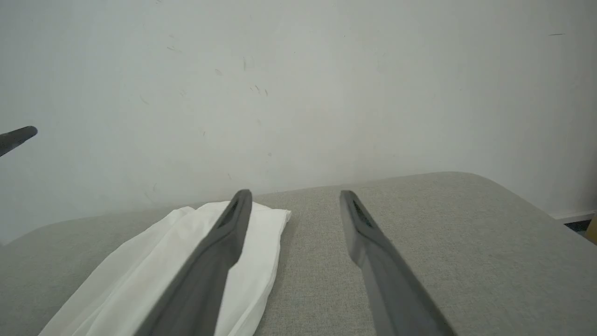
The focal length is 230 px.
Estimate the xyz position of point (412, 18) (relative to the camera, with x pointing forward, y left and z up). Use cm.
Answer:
(45.1, -23.3, 30.1)

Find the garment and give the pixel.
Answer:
(187, 252)

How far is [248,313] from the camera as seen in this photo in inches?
8.45

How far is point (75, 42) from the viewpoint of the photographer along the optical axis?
1.621 feet

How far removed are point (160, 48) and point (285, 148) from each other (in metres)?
0.35

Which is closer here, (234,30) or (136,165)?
(234,30)

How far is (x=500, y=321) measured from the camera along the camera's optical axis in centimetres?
19.0

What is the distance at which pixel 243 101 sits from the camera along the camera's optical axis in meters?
0.54

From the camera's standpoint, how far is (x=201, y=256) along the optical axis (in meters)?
0.07

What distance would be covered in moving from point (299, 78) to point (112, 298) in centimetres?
48.0

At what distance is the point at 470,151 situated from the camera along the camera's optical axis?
567 mm

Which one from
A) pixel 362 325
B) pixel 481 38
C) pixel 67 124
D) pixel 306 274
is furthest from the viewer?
pixel 67 124

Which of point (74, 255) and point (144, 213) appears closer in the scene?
point (74, 255)

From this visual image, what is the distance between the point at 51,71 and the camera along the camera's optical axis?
52.3cm

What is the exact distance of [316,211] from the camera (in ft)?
1.23

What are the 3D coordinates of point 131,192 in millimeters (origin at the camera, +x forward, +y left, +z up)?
(661, 479, -71)

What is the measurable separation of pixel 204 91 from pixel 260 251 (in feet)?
1.34

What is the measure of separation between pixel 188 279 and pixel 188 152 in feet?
1.96
